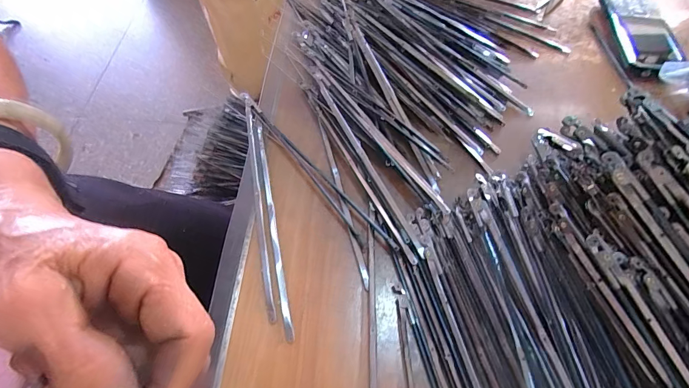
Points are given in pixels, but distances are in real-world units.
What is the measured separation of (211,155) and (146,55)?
0.657 meters

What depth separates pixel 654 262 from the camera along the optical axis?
0.180m

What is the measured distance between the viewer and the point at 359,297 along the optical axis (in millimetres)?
239

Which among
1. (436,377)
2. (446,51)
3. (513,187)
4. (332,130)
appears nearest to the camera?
(436,377)

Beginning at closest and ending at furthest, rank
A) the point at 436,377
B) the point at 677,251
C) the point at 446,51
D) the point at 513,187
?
the point at 677,251 → the point at 436,377 → the point at 513,187 → the point at 446,51

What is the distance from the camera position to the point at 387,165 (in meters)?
0.279

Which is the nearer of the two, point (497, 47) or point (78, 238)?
point (78, 238)

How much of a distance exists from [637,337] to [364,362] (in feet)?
0.471

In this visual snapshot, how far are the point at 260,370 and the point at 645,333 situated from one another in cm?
20.8

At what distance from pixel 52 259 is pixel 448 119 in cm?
27.9

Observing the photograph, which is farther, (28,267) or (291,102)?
(291,102)

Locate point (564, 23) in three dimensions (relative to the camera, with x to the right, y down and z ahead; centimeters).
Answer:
(24.0, -18.6, 39.2)

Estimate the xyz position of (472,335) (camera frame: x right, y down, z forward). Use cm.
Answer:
(7.8, 8.6, 22.0)

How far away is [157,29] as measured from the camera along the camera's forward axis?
1.344m

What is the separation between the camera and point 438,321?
0.228 m

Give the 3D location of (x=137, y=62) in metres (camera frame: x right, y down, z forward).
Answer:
(-0.707, -0.450, 1.232)

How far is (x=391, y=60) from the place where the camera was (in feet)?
1.115

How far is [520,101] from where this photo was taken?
0.327 meters

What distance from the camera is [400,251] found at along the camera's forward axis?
0.247m

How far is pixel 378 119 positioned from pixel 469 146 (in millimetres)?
78

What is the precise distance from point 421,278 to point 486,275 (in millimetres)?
41

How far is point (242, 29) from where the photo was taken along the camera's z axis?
793 mm

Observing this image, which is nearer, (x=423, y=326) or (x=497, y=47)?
(x=423, y=326)
